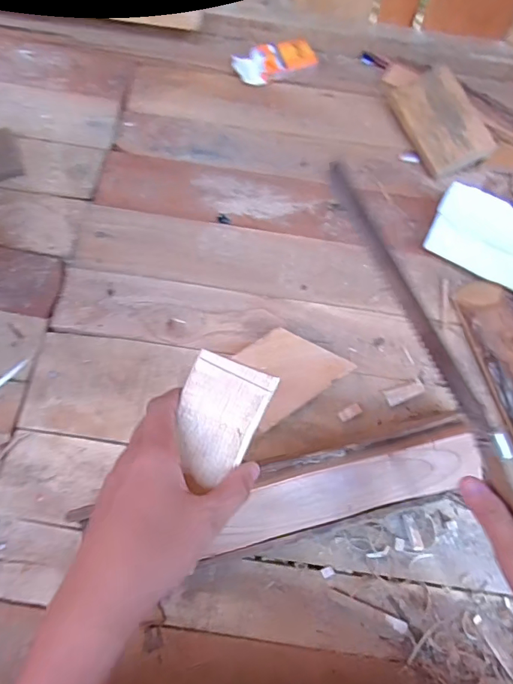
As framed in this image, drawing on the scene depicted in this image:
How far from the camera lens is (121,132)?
25.32 inches

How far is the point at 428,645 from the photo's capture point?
0.45 metres

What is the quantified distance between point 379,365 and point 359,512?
178mm

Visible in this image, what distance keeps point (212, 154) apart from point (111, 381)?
0.35 metres

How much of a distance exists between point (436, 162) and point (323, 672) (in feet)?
2.11

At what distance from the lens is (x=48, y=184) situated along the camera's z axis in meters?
0.61

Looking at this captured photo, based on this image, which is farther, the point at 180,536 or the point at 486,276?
the point at 486,276

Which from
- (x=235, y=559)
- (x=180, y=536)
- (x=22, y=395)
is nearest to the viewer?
(x=180, y=536)

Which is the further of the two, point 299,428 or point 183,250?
point 183,250

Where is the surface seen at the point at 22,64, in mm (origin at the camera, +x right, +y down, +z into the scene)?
(-352, -417, 675)

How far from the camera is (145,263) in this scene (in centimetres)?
58.4

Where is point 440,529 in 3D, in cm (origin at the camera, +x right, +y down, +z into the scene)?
(19.8, 20.2, 48.4)

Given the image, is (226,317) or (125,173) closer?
(226,317)

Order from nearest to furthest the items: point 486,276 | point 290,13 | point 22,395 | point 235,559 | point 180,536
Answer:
1. point 180,536
2. point 235,559
3. point 22,395
4. point 486,276
5. point 290,13

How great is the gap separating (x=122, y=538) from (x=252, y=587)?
0.27 meters

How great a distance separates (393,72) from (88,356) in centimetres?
61.1

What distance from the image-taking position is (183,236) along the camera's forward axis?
1.954ft

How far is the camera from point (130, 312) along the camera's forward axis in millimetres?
562

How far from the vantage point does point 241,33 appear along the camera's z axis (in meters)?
0.71

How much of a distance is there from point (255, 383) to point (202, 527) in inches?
3.73

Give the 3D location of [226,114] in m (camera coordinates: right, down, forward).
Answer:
(-0.044, -0.335, 0.662)

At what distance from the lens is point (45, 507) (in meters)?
0.48

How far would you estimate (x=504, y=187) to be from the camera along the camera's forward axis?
2.138 ft
